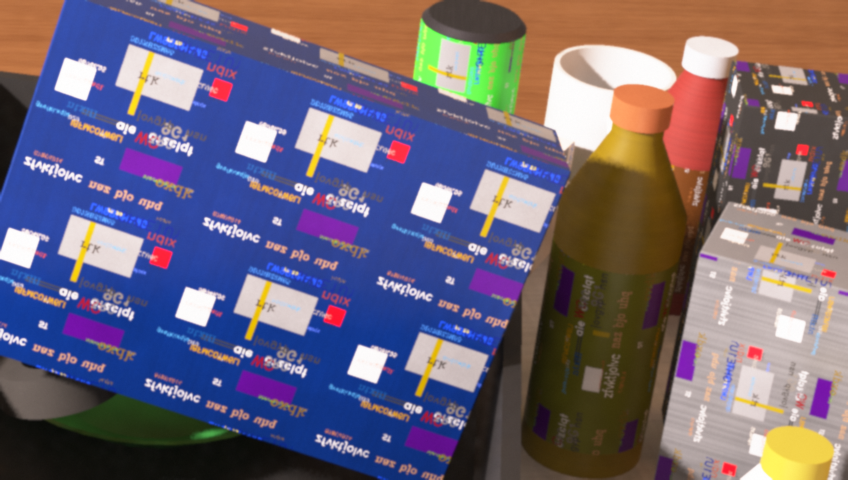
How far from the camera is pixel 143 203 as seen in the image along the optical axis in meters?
0.91

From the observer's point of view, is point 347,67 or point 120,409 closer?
point 347,67

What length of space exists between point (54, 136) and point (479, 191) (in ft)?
0.60

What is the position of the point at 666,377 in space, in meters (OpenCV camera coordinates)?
(0.137, 0.077, 1.192)

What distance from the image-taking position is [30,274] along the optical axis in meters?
0.92

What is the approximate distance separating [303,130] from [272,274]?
2.62 inches

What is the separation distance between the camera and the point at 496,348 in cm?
93.5

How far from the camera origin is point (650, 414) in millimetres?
1154

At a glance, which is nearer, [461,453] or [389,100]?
[389,100]

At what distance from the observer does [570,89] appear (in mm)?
1305

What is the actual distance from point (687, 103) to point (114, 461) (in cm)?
39.2

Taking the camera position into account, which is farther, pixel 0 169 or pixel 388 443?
pixel 0 169

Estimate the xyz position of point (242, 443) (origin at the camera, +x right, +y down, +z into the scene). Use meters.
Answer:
(-0.092, 0.103, 1.075)

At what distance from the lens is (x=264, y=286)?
3.021ft

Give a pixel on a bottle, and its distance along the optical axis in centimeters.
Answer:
(607, 296), 104.1 centimeters

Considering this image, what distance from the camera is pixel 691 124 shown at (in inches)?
47.53

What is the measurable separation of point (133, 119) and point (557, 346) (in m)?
0.28

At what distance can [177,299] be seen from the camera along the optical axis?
92.1 cm
